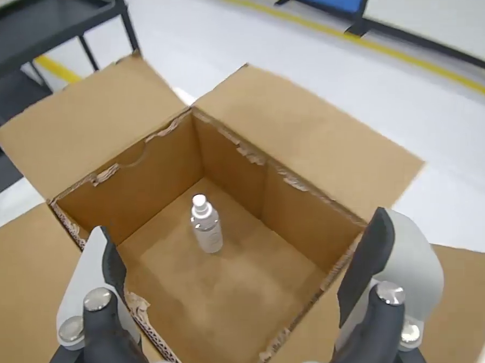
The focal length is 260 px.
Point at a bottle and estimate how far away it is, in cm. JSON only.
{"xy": [205, 222], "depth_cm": 34.2}
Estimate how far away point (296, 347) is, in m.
0.208
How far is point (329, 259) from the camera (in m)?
0.369
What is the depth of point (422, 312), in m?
0.081
